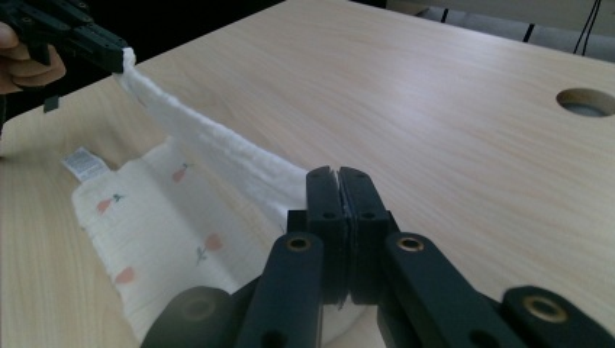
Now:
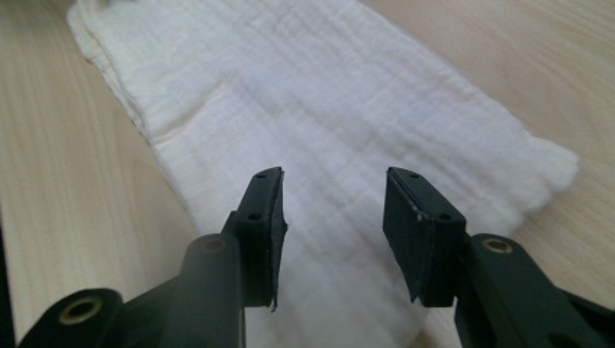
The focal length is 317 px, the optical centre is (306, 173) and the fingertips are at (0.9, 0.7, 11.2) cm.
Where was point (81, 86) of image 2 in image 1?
[74, 250]
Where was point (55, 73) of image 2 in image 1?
[56, 240]
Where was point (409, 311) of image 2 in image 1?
out of view
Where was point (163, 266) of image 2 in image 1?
out of view
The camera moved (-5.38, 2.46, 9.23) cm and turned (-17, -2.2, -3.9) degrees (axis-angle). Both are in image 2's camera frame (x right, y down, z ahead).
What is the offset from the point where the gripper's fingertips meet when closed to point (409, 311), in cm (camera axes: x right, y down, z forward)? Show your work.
Same point in image 1: out of view, so can't triangulate
Depth by eye ≈ 11.1 cm
Right of the camera = (x - centre x) · depth / focal length = (409 - 306) · 11.1 / 317 = 3.6 cm
Down from the camera = (y - centre y) · depth / focal length = (311 - 173) · 11.1 / 317 = 4.8 cm
Offset = (right, down, depth) - fingertips = (3.6, 4.8, 11.1) - (0.9, 0.7, 11.2) = (2.7, 4.1, -0.1) cm
Between the fingers? no
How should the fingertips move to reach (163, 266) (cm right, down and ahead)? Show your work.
Same point in image 1: out of view, so can't triangulate
Depth by eye ≈ 13.2 cm
Right of the camera = (x - centre x) · depth / focal length = (163 - 306) · 13.2 / 317 = -6.0 cm
Down from the camera = (y - centre y) · depth / focal length = (266 - 173) · 13.2 / 317 = 3.9 cm
Offset = (right, down, depth) - fingertips = (-6.0, 3.9, 13.2) - (0.9, 0.7, 11.2) = (-6.9, 3.2, 2.0) cm
Between the fingers? no
